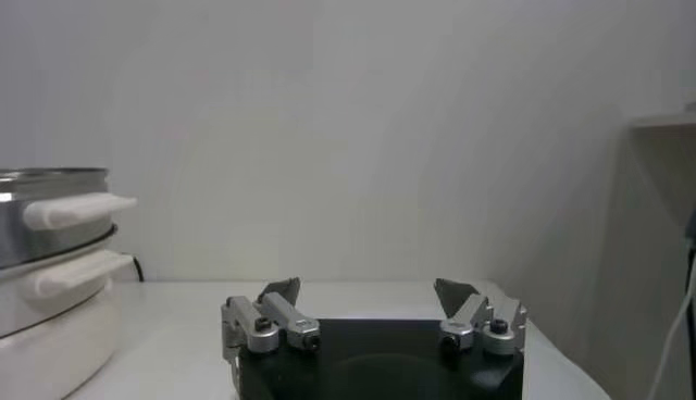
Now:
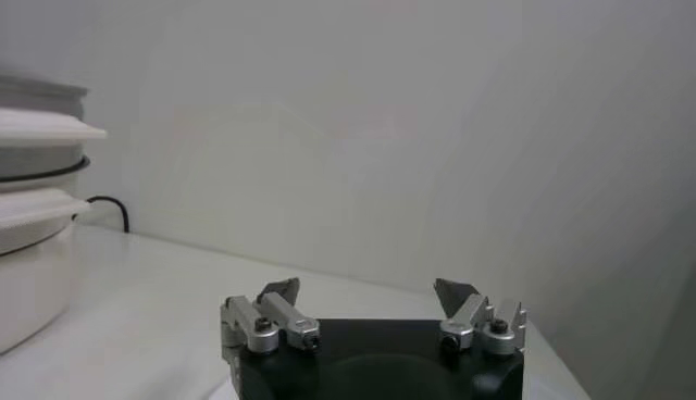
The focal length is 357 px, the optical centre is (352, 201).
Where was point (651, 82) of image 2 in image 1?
[542, 76]
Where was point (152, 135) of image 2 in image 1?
[150, 193]
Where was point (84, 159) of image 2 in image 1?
[113, 225]
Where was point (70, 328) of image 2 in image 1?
[126, 360]
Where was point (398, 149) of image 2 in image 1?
[359, 165]
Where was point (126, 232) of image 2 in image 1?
[141, 281]
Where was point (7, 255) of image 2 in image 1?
[77, 307]
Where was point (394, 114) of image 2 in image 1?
[350, 138]
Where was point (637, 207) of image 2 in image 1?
[557, 173]
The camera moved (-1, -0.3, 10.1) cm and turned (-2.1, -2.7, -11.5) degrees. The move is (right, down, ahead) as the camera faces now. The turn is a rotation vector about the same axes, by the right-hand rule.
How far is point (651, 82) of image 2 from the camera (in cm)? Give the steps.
In image 1: (542, 76)
Lens distortion: small
Without the rotation = (542, 76) rotated by (2.1, 2.7, 11.5) degrees = (590, 101)
Shift in x = 590 − 651 = -61 px
Pixels from centre = 590 − 352 = 238 px
Depth = (focal length × move right − pixels from centre × move ahead) ÷ shift = (357 × (-1) − 238 × 10.1) ÷ (-61) = (-357 − 2403.8) ÷ (-61) = -2760.8 ÷ (-61) = 45.3 cm
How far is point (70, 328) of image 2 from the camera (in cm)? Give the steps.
In image 1: (126, 360)
Lens distortion: small
Without the rotation = (126, 360) rotated by (2.1, 2.7, 11.5) degrees = (127, 296)
Shift in x = 127 − 70 = 57 px
Pixels from centre = 127 − 352 = -225 px
Depth = (focal length × move right − pixels from centre × move ahead) ÷ shift = (357 × (-1) − (-225) × 10.1) ÷ 57 = (-357 − (-2272.5)) ÷ 57 = 1915.5 ÷ 57 = 33.6 cm
